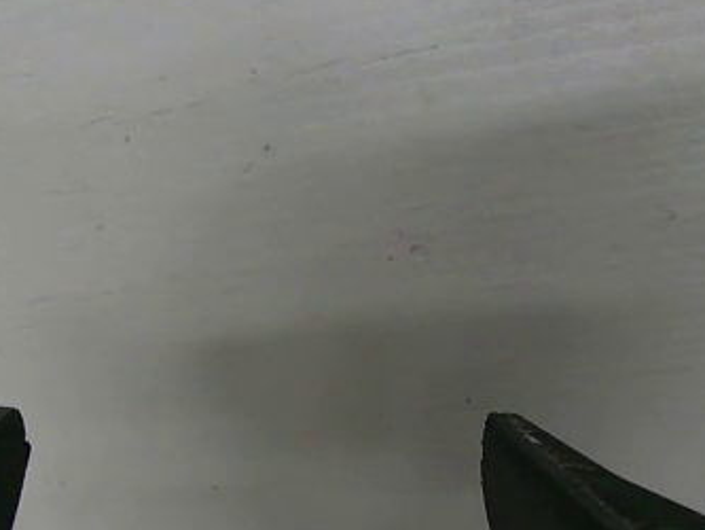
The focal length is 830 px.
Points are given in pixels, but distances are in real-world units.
Question: What's the as-the-crow-flies distance from the spot at 159,90 to the spot at 426,414? No need to be exact.
Answer: 11 centimeters.

Question: Depth of the spot at 119,401 from the viewer? No need to be exact.
Answer: 23 centimeters.

Question: Which sits in front relative to the camera, the spot at 26,213 or the spot at 543,20?
Answer: The spot at 543,20.

Question: Does the spot at 159,90 lie beyond 30 centimeters of the camera? Reply YES or NO.
Answer: NO.

Question: Camera distance of the spot at 466,45? No need to be exact.
Answer: 18 centimeters.

